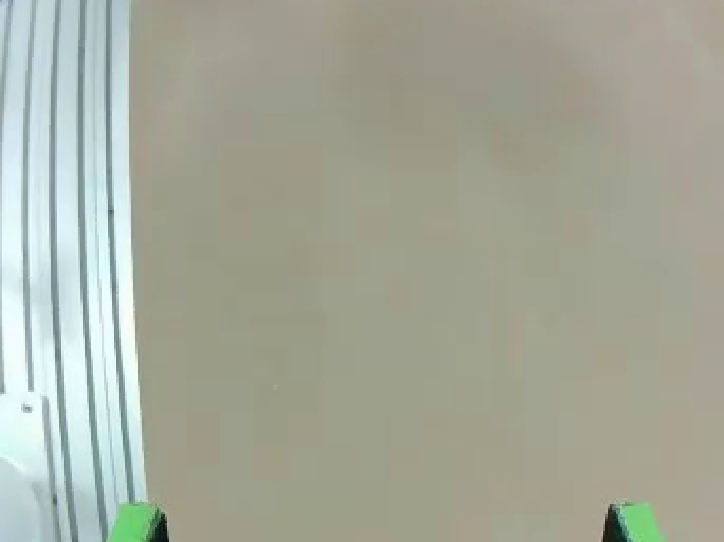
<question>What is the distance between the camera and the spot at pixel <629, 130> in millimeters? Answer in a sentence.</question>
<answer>The spot at pixel <629, 130> has a depth from the camera of 664 mm.</answer>
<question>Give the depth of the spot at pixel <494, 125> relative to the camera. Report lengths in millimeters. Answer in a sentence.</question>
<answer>The range from the camera to the spot at pixel <494, 125> is 649 mm.</answer>
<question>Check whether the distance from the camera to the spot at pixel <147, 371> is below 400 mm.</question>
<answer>No.</answer>
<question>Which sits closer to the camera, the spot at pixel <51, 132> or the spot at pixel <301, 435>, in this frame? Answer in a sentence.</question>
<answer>Out of the spot at pixel <51, 132> and the spot at pixel <301, 435>, closest to the camera is the spot at pixel <301, 435>.</answer>
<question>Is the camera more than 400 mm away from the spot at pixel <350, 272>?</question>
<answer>Yes.</answer>
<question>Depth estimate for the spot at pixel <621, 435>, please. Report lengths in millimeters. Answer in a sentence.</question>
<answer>The distance from the camera to the spot at pixel <621, 435> is 593 mm.</answer>
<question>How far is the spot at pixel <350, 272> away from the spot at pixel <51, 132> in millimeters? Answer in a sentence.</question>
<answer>The Euclidean distance from the spot at pixel <350, 272> to the spot at pixel <51, 132> measures 380 mm.</answer>
